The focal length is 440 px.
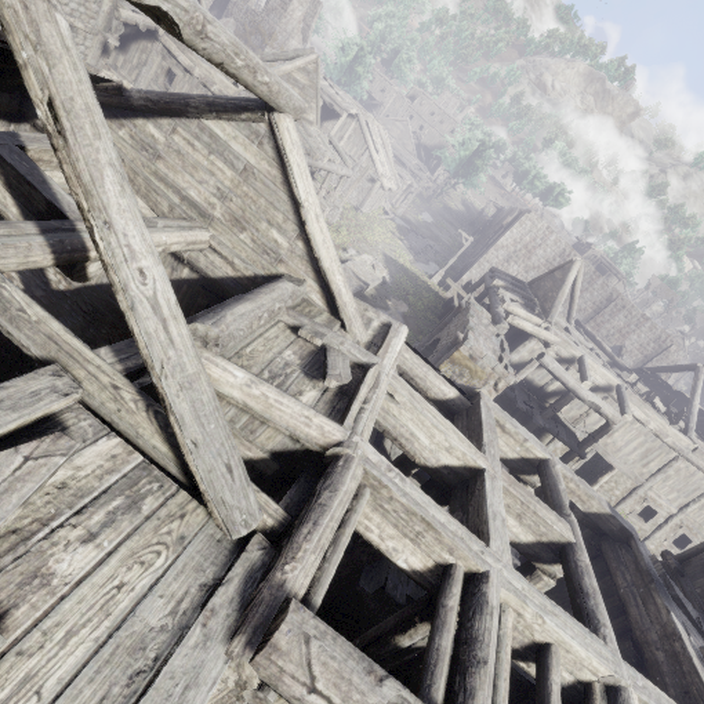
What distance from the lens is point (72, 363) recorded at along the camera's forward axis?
4390mm

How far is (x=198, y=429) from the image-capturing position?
3838 millimetres

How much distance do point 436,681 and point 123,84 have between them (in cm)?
995

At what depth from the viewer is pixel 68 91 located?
330cm

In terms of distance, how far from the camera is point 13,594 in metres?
2.90

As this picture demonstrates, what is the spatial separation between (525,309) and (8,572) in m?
22.8

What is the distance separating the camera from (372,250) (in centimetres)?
3410

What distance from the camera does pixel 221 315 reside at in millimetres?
5534

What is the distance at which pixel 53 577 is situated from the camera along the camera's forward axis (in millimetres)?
3090

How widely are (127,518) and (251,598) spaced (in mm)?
1223

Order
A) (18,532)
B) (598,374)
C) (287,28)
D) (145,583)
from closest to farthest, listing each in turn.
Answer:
(18,532) < (145,583) < (598,374) < (287,28)

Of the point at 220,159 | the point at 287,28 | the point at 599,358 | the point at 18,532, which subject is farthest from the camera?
the point at 287,28

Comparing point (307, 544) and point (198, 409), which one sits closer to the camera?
point (198, 409)

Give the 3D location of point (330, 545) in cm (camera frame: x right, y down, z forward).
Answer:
(-21, 196, 449)

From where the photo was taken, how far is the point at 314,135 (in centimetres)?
2553

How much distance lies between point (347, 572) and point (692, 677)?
18.9 feet

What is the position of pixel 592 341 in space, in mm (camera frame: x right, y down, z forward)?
(15770, -707, 28588)

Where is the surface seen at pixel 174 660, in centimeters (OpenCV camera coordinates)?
(-123, 214, 311)

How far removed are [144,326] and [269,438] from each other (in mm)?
2306

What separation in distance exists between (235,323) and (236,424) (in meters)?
1.26

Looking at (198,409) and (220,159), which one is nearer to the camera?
(198,409)

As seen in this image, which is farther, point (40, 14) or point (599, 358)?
point (599, 358)

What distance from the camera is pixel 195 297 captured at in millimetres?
9035
